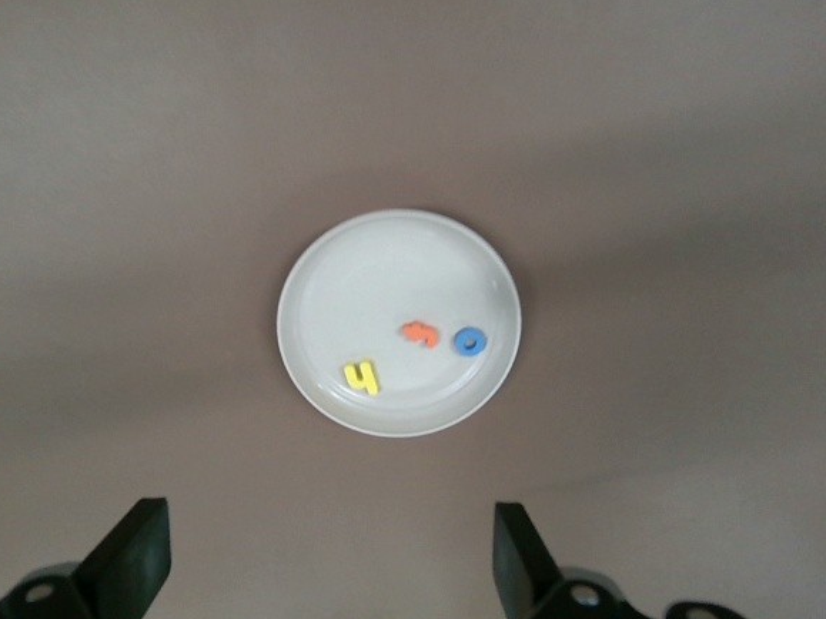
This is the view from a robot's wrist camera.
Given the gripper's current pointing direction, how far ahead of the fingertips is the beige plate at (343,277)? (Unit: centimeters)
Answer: Something like 29.9cm.
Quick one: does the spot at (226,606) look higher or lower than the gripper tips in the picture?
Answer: In the picture, the spot at (226,606) appears lower than the gripper tips.
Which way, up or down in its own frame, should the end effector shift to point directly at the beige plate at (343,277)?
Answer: You'd move up.
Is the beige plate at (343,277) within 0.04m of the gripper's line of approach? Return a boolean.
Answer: false
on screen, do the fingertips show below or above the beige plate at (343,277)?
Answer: In the frame, the fingertips are below the beige plate at (343,277).
